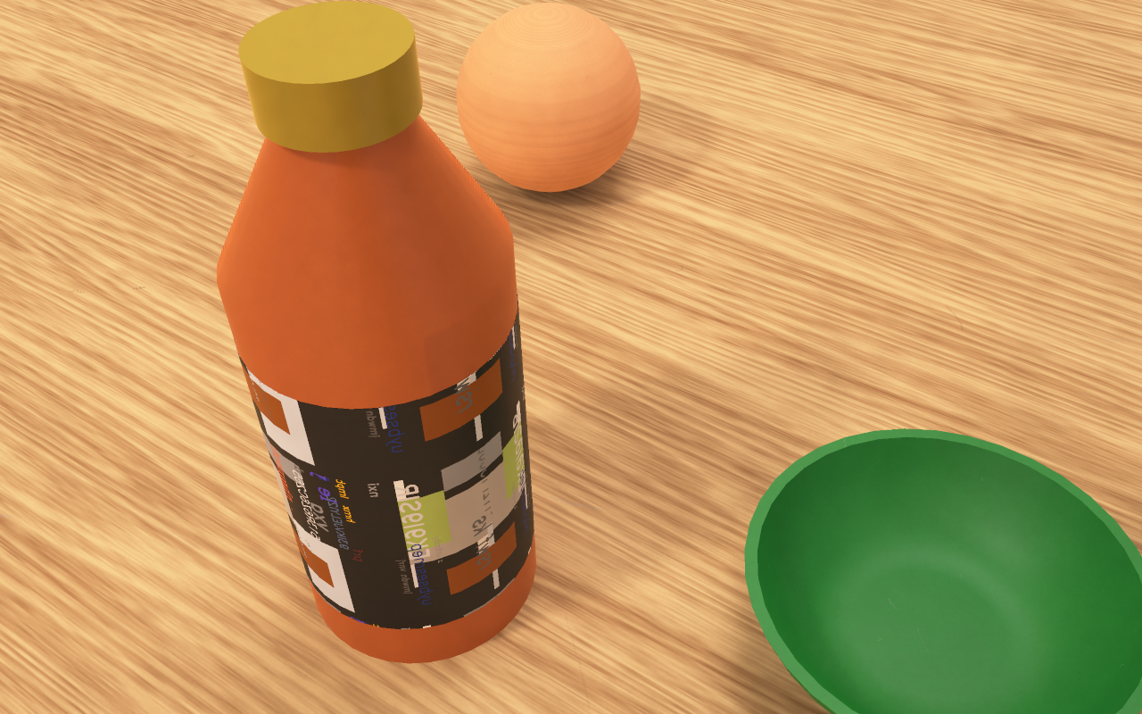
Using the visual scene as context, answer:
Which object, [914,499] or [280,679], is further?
[914,499]

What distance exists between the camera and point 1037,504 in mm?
278

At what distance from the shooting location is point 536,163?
38.2cm

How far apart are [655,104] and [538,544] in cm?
23.1

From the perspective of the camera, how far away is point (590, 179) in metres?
0.40

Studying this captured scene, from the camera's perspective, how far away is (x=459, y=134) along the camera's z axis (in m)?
0.45

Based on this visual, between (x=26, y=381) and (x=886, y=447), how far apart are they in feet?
0.86

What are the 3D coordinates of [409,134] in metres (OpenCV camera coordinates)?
(-0.029, -0.040, 0.198)

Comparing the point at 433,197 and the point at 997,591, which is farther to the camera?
the point at 997,591

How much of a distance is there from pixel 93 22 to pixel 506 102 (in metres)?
0.27

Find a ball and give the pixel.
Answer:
[548, 97]

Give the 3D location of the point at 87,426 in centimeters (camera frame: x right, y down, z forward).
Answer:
(-14.5, 2.1, 33.3)

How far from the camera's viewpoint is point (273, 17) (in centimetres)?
19.7

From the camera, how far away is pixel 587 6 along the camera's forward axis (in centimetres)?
52.9

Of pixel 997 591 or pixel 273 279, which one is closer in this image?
pixel 273 279

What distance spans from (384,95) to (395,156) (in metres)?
0.01

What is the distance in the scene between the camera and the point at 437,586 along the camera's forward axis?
0.25m

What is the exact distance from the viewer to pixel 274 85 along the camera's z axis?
181 millimetres
